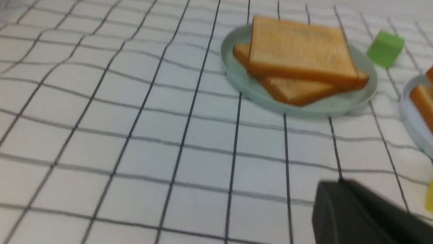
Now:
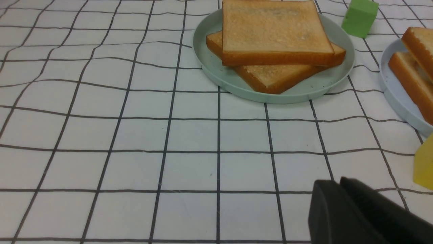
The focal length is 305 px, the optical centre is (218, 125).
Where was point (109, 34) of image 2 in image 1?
[140, 30]
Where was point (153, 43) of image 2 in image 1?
[181, 44]
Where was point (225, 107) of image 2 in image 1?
[245, 113]
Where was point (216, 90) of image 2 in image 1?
[238, 96]
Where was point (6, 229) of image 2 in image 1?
[20, 197]
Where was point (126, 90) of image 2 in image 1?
[150, 83]
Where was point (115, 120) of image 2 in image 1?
[137, 110]
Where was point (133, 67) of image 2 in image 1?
[159, 63]
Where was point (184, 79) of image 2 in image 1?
[208, 81]
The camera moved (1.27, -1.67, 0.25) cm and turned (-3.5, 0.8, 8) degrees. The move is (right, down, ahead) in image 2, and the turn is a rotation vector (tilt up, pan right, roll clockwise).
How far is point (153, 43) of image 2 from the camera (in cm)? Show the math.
Same point in image 1: (181, 44)
Lens distortion: small
Without the rotation = (181, 44) rotated by (3.5, -0.8, -8) degrees = (164, 30)
Parallax in y = 30 - 43 = -13 px
Pixels from centre = 30 - 125 = -95 px
Depth = (focal length * move down - pixels from centre * move ahead) / parallax = (305 * (-1.67) - (-95) * 0.25) / (-13) = (-509.35 - (-23.75)) / (-13) = -485.6 / (-13) = 37.4 cm
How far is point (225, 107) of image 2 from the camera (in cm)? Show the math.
Same point in image 1: (245, 113)
Lens distortion: small
Without the rotation = (245, 113) rotated by (3.5, -0.8, -8) degrees = (238, 91)
Parallax in y = 91 - 107 = -16 px
Pixels from centre = 91 - 125 = -34 px
Depth = (focal length * move down - pixels from centre * move ahead) / parallax = (305 * (-1.67) - (-34) * 0.25) / (-16) = (-509.35 - (-8.5)) / (-16) = -500.85 / (-16) = 31.3 cm
